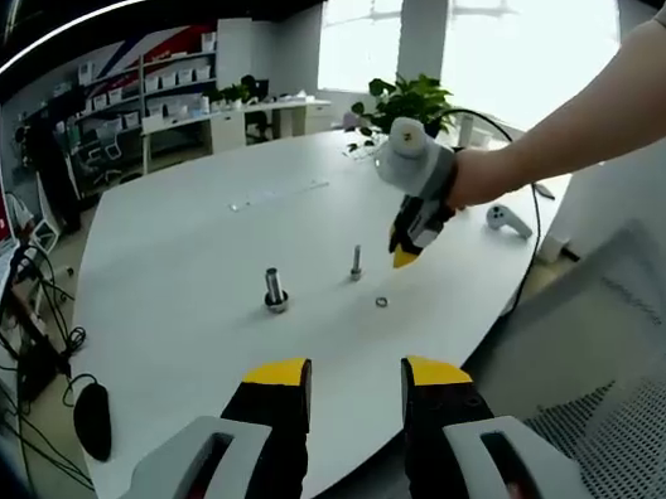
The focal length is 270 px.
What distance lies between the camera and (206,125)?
291.4cm

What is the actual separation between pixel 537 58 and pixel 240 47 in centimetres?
533.5

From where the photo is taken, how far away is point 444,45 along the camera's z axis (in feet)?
6.896

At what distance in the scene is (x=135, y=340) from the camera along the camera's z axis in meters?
0.306

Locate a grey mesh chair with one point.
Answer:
(611,349)

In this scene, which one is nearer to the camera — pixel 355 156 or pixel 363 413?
pixel 363 413

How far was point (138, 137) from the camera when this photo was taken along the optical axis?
3579 millimetres

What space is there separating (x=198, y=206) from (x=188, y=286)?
0.316m

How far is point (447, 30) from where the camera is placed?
1976 millimetres

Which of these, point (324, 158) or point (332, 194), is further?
point (324, 158)

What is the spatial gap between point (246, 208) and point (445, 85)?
2839mm

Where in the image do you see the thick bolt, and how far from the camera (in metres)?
(273, 290), 0.358 metres

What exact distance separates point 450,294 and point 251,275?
0.331 meters

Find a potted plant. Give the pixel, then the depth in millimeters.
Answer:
(409, 98), 889 millimeters

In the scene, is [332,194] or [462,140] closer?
[332,194]

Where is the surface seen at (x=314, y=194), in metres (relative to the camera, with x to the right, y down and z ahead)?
(-0.049, -0.144, 0.693)

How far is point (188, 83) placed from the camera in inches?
156.83

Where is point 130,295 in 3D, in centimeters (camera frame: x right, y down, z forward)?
(-36.9, 8.5, 37.8)

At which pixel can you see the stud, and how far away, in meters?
(356, 265), 0.425 meters

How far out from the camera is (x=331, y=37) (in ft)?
11.258

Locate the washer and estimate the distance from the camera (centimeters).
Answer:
[381, 303], 38.9 centimeters

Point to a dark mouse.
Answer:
(93, 420)

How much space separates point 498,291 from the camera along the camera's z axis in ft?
1.311
